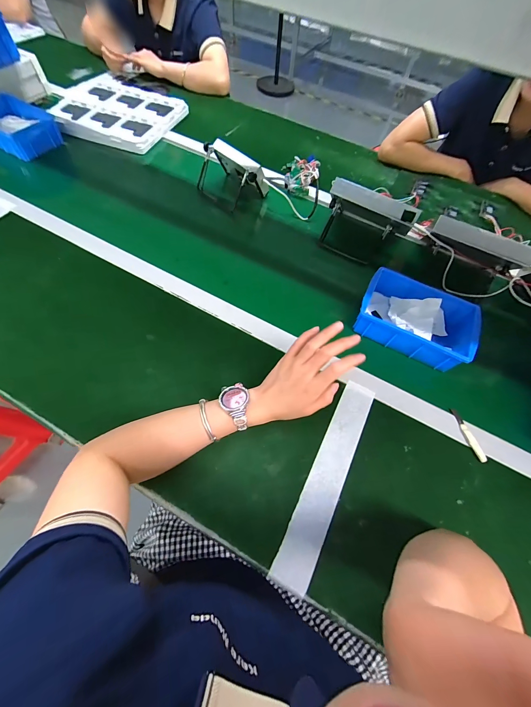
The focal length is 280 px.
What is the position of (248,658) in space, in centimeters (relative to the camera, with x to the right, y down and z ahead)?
(-1.4, 25.5, 23.0)

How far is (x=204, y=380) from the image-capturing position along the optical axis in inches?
18.26

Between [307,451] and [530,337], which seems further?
[530,337]

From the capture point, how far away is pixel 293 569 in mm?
355

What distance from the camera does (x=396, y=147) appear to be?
76.1 cm

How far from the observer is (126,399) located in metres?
0.452

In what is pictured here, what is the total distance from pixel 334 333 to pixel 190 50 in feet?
3.806

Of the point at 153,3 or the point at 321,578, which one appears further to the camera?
the point at 153,3

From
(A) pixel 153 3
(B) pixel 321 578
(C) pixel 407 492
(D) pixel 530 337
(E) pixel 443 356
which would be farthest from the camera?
(A) pixel 153 3

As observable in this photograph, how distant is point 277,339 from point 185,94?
0.969m

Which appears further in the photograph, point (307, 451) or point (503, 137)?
point (503, 137)

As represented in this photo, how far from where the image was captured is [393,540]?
370mm

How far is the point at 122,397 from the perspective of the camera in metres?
0.453

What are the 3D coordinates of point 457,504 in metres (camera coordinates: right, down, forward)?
(0.279, 0.221, 0.401)

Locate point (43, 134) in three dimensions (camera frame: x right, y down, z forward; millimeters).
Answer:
(-569, -563, 706)

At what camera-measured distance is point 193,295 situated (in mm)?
544

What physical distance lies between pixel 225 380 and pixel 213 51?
3.592ft

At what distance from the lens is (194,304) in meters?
0.535

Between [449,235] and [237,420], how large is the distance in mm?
549

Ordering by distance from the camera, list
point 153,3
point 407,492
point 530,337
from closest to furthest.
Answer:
point 407,492
point 530,337
point 153,3

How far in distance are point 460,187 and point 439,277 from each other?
0.389 metres

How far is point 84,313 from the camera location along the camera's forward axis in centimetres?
50.6

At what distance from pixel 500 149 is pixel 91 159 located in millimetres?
1127
